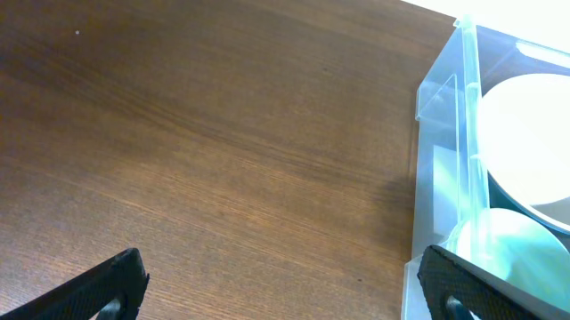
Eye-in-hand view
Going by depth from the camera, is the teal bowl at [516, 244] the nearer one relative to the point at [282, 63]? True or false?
true
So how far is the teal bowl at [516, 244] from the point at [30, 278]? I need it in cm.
Around 48.2 cm, point to point.
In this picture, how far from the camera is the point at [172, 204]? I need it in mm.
316 mm.
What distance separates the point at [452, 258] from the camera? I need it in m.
Looks like 0.081 m.
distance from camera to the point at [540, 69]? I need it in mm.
That's 392 mm.
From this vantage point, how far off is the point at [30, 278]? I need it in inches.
The camera is 10.5 in from the point at [30, 278].
